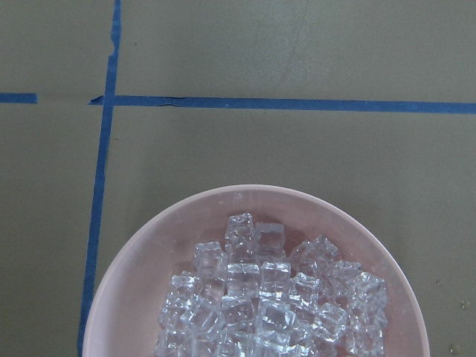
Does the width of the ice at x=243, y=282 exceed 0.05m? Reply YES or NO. NO.
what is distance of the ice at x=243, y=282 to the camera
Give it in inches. 10.1in.
